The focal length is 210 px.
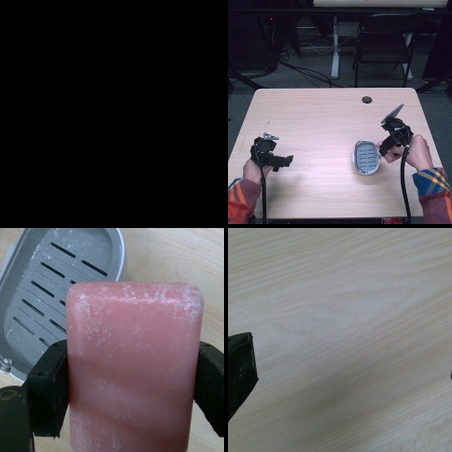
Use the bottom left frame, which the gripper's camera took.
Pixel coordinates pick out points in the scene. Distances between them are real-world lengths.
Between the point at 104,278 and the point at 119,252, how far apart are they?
0.025 m

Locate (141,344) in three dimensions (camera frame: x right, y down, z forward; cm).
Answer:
(1.1, 0.2, 7.7)

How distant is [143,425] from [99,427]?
17 millimetres

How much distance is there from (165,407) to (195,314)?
36 millimetres

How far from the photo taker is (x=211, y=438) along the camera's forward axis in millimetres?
199

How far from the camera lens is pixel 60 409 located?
77 millimetres

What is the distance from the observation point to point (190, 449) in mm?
203

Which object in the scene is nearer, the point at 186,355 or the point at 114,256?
the point at 186,355

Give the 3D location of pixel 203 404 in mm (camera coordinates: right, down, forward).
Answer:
(36, 25, 82)

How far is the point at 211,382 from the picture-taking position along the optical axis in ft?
0.253

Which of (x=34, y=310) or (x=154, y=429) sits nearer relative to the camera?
(x=154, y=429)

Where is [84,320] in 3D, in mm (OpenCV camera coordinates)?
(-10, -7, 77)

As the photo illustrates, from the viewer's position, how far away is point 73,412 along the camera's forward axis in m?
0.087

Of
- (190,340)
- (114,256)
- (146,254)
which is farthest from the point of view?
(146,254)

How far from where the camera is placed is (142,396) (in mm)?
81

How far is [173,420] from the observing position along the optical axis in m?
0.082

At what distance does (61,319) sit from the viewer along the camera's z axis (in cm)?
15.8

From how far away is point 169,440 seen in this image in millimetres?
83

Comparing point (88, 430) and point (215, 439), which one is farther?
point (215, 439)

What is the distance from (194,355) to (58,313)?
0.110m

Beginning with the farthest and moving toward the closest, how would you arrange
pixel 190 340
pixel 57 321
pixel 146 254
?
pixel 146 254 → pixel 57 321 → pixel 190 340

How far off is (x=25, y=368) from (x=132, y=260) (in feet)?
0.413

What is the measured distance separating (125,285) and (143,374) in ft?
0.109
